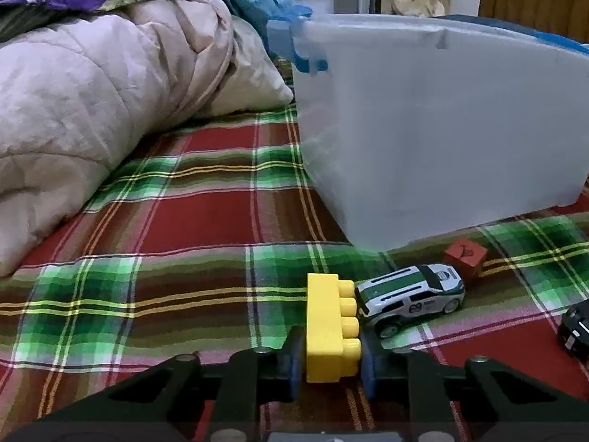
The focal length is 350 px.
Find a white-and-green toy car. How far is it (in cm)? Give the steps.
Location: (411, 304)
Opposite edges: (401, 269), (420, 317)
Size in pixels = √((420 - 401)² + (317 - 269)²) = 52 px
Actual size ≈ 2.7 cm
Depth = focal length · actual size / size in pixels = 350 · 2.7 / 52 = 18.2 cm
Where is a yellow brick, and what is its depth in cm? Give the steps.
Location: (328, 327)
Opposite edges: (305, 328), (359, 328)
Size in pixels = 359 - 305 = 54 px
Actual size ≈ 2.3 cm
Depth = focal length · actual size / size in pixels = 350 · 2.3 / 54 = 14.9 cm
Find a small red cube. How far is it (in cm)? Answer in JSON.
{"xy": [464, 255], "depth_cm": 19.2}
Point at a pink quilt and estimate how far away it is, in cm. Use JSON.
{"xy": [63, 109], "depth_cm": 22.2}
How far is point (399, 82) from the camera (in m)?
0.150
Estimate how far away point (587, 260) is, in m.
0.211
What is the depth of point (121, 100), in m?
0.281
